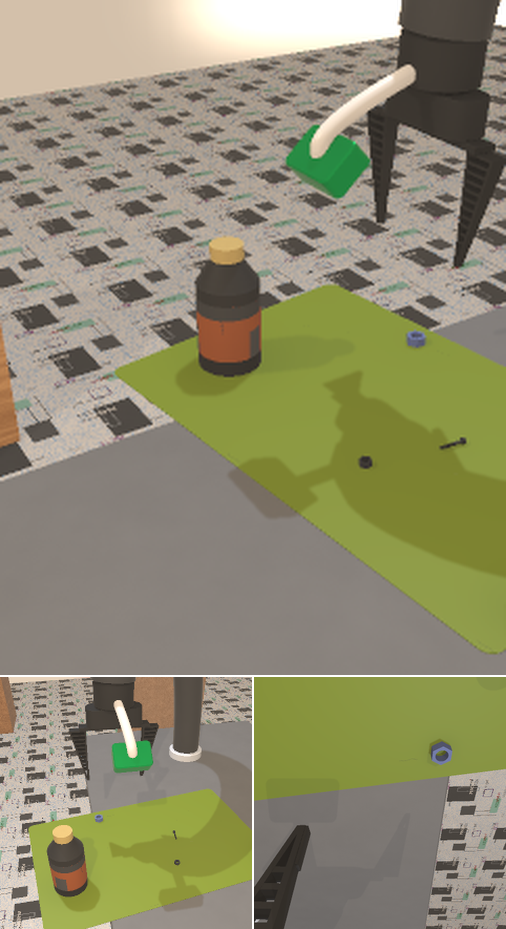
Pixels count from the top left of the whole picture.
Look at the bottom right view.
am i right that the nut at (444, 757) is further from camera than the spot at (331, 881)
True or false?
false
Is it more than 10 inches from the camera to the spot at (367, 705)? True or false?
false
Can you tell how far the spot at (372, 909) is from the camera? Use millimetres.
about 436 millimetres
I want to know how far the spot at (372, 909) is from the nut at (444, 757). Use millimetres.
about 287 millimetres
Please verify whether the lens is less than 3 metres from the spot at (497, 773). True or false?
true
